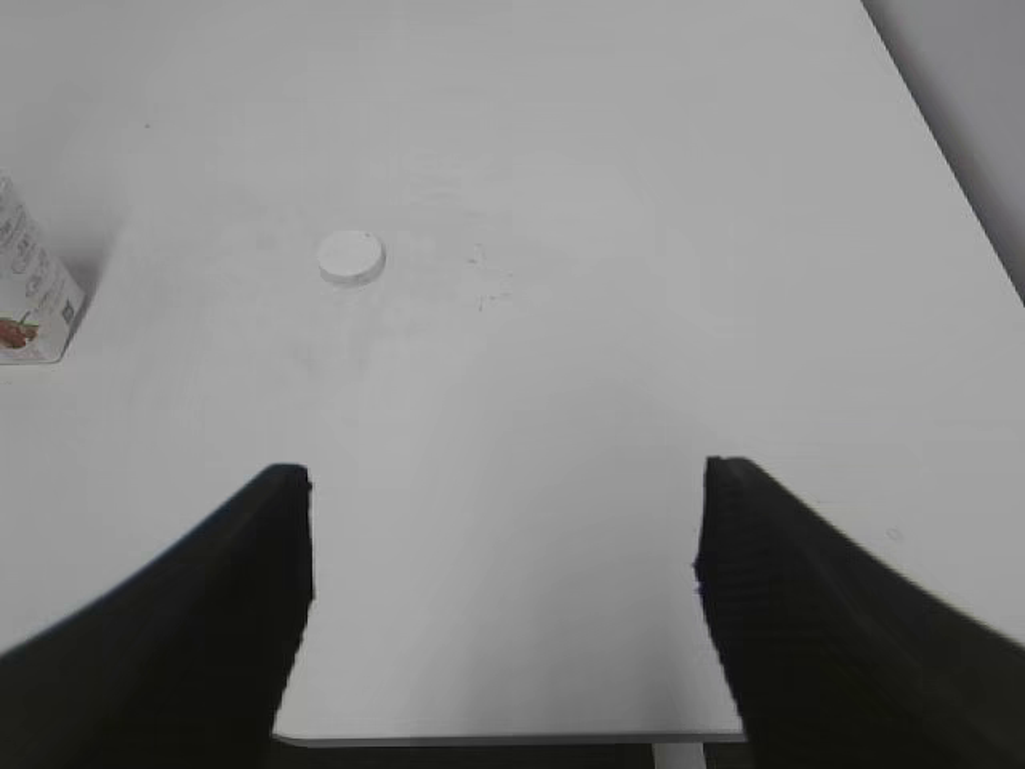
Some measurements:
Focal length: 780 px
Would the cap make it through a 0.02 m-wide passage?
No
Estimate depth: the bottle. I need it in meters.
Approximately 0.409 m
